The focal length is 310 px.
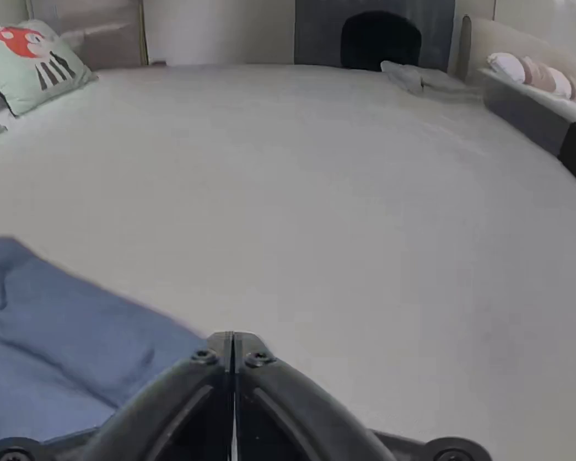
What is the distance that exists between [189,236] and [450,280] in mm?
266

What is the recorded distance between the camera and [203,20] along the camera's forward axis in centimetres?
221.9

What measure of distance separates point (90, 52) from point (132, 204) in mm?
2050

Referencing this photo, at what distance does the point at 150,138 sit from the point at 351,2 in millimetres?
2542

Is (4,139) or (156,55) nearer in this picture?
(4,139)

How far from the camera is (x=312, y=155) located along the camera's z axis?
47.3 cm

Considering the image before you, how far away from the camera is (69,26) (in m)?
1.32

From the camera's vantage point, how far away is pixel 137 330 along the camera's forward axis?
21.2 centimetres

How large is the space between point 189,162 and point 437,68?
2942 mm

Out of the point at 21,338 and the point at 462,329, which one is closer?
the point at 21,338

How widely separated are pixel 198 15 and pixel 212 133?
7.983 ft

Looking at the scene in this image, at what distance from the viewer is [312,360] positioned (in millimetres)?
218

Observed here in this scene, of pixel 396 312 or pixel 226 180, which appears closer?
pixel 396 312

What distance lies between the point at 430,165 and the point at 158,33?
278.3 cm

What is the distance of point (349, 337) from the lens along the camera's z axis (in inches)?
9.24

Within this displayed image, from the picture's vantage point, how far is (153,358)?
7.62 inches

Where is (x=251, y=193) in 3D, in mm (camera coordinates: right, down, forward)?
(-44, -45, 380)

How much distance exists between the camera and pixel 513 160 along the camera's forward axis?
0.55 m

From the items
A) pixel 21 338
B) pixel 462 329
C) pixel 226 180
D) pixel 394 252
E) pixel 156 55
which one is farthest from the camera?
pixel 156 55

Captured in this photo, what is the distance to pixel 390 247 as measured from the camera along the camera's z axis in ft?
1.05

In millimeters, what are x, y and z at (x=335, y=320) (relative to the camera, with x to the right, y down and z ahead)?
(39, 72, 248)

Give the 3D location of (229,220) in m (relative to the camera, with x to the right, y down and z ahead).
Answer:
(-0.064, -0.010, 0.335)

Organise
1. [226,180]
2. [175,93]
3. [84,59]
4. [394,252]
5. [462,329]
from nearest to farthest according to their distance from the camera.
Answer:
[462,329]
[394,252]
[226,180]
[175,93]
[84,59]
